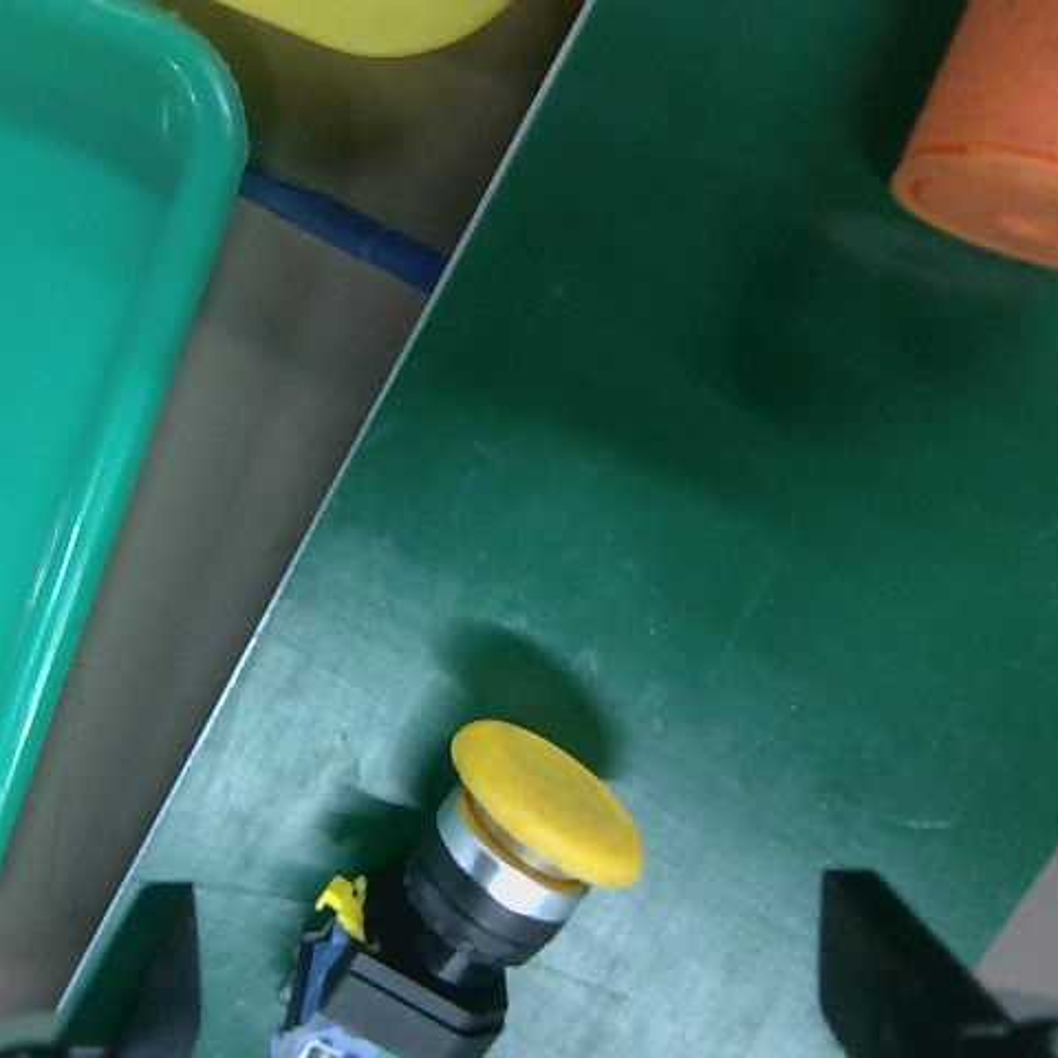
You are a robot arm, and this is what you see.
Considering only the image's vertical axis, to reach the orange cylinder, which way does the yellow button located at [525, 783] need to move? Up.
Determine if the orange cylinder sits right or left of the yellow button in the picture. Right.
